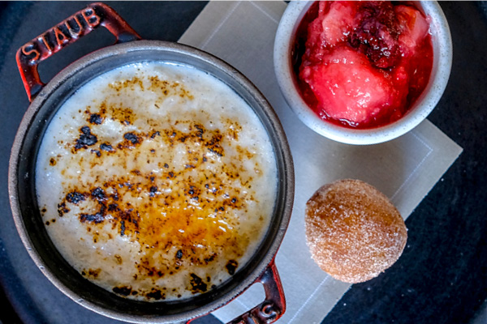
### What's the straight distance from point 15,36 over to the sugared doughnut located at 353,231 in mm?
168

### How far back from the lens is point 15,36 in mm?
329

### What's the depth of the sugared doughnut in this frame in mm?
295

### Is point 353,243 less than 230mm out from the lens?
no

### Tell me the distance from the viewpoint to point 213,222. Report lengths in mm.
287

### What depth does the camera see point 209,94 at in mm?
287

